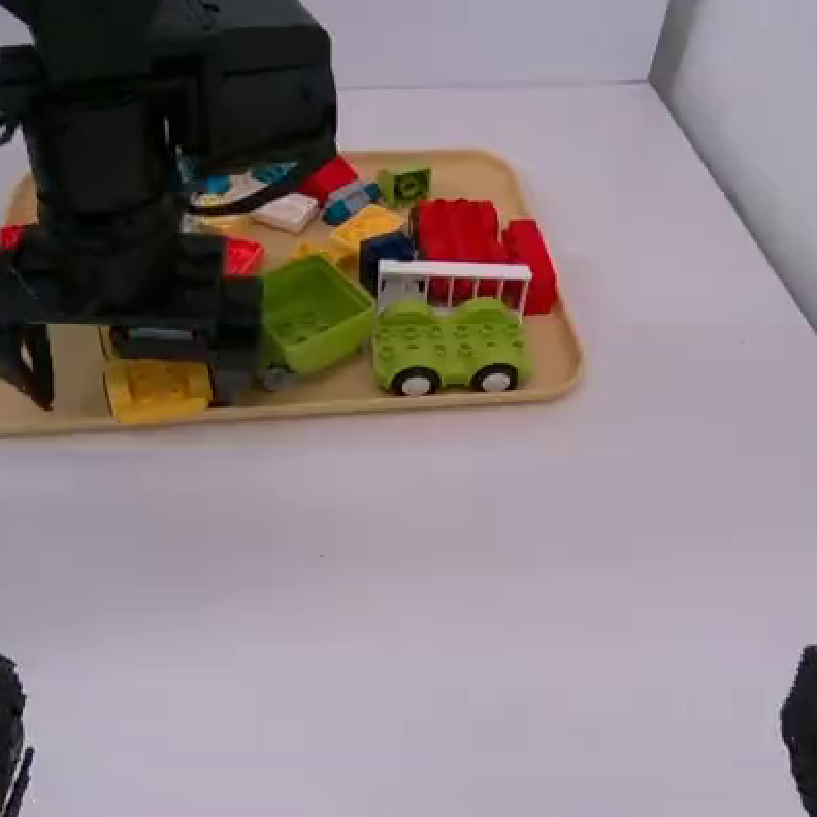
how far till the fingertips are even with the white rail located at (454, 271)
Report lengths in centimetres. Around 42.3 cm to go.
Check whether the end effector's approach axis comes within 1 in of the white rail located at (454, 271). Nope
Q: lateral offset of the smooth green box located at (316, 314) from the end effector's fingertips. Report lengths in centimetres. Approximately 5.7 cm left.
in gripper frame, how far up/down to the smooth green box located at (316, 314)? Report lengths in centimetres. You'd move 9.8 cm down.
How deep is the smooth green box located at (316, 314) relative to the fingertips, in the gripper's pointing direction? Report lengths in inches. That'd be 15.8 in.
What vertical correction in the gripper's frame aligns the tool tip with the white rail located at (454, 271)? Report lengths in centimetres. Go 7.7 cm down.
